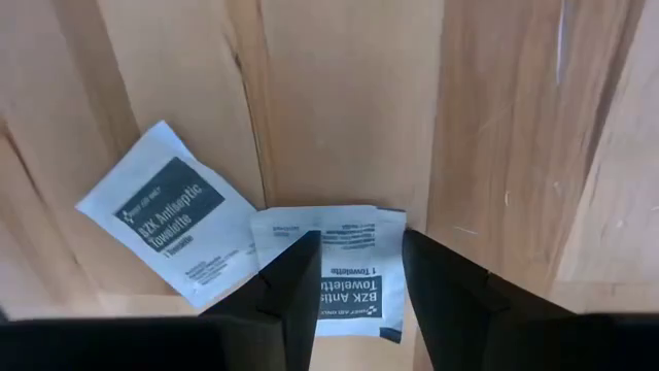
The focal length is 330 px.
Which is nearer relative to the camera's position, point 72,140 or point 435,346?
point 435,346

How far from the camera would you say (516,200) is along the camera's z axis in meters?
0.100

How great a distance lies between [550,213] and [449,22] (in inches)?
2.53

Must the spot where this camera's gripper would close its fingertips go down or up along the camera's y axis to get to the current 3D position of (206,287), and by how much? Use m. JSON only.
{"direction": "down", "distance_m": 0.021}

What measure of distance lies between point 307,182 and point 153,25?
6.0cm

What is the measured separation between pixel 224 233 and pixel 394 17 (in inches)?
3.41

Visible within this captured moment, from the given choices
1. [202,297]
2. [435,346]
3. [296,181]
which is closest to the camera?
[435,346]

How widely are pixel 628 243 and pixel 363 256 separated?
0.268ft

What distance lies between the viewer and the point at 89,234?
126 mm

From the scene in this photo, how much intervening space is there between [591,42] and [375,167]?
2.39 inches

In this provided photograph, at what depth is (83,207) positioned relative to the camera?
0.116 metres

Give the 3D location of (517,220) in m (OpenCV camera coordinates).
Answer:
(0.056, 0.011, 0.103)

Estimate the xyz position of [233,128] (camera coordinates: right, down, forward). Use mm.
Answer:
(-31, -17, 99)

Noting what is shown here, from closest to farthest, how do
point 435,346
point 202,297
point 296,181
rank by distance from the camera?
point 435,346 < point 296,181 < point 202,297

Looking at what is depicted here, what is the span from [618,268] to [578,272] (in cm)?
1.2

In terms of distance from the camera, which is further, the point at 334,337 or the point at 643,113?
the point at 334,337

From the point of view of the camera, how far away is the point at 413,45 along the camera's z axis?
0.084m

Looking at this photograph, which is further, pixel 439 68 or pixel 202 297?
pixel 202 297

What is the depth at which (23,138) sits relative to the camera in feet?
0.360

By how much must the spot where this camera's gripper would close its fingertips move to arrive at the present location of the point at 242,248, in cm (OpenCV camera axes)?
(-4.4, 0.4, 1.0)

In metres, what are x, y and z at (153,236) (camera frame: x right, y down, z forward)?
(-0.066, 0.019, 0.121)

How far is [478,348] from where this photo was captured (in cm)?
6.2

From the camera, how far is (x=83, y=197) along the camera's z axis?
11.7 cm

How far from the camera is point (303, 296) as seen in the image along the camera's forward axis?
7.3 cm

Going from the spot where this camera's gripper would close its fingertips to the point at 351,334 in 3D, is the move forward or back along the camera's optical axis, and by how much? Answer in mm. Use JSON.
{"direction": "forward", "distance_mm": 20}

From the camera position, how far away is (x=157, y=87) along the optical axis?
96 mm

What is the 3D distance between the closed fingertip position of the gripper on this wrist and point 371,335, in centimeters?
4.5
